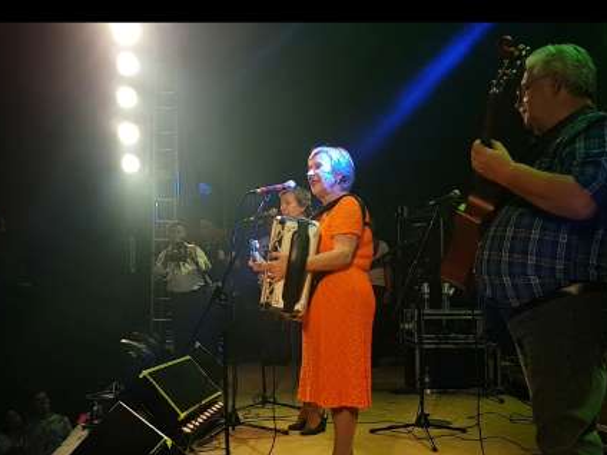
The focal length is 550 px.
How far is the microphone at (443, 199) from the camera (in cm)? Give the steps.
Edges: (430, 205), (460, 190)
True span across the line of sight ≈ 25.4 cm
Span in pixels = √((460 - 430)² + (205 - 190)²) = 34 px
Depth = focal length × true span / span in pixels = 550 × 25.4 / 34 = 410.9 cm
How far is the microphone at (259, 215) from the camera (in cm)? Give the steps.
Edges: (241, 221), (278, 212)
True span across the line of sight ≈ 24.3 cm
Span in pixels = √((278 - 241)² + (221 - 212)²) = 38 px
Depth = focal length × true span / span in pixels = 550 × 24.3 / 38 = 351.7 cm
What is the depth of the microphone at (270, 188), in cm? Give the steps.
Edges: (250, 192), (295, 181)
True span across the line of sight ≈ 28.3 cm
Span in pixels = √((295 - 250)² + (192 - 181)²) = 46 px
Depth = focal length × true span / span in pixels = 550 × 28.3 / 46 = 338.4 cm
